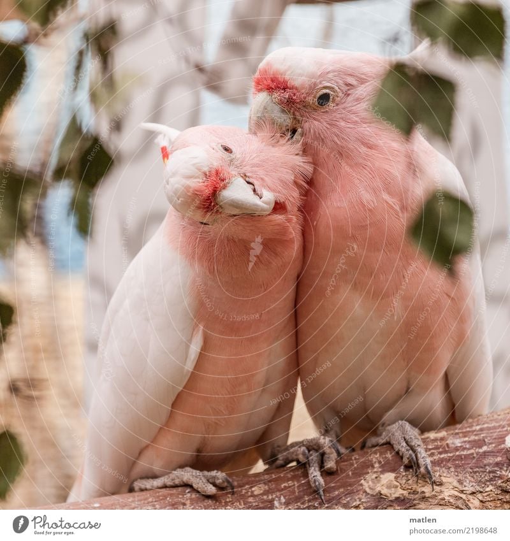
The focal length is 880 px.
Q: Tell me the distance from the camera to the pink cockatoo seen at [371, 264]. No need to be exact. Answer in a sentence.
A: In this image, the depth of the pink cockatoo seen at [371, 264] is roughly 0.49 m.
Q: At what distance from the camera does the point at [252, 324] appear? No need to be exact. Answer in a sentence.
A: The point at [252, 324] appears at a camera distance of 0.50 m.
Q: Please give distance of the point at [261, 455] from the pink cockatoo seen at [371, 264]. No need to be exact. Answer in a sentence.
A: The vector from the point at [261, 455] to the pink cockatoo seen at [371, 264] has a length of 0.14 m.
